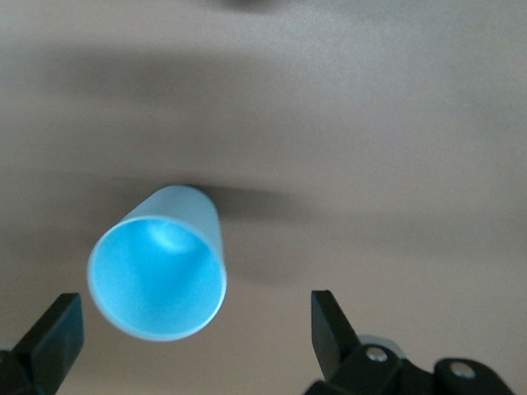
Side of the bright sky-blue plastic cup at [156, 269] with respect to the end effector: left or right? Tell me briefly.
I'd say left.
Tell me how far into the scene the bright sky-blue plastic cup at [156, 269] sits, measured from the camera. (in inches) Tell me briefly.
10.9 inches.
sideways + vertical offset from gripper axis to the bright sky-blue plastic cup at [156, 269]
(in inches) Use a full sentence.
It's 1.4 inches left and 1.4 inches down in the gripper's frame.
